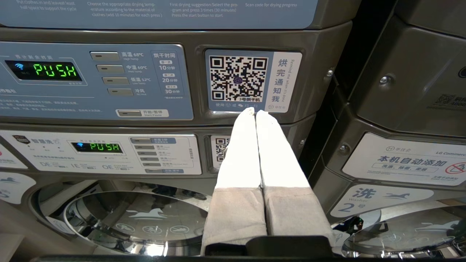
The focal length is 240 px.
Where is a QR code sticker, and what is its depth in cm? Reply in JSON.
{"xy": [238, 72], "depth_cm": 25.6}
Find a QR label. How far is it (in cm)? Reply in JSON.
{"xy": [219, 140], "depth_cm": 34.6}
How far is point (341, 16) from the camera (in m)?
0.22
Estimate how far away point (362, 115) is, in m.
0.33
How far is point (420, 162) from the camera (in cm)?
36.3
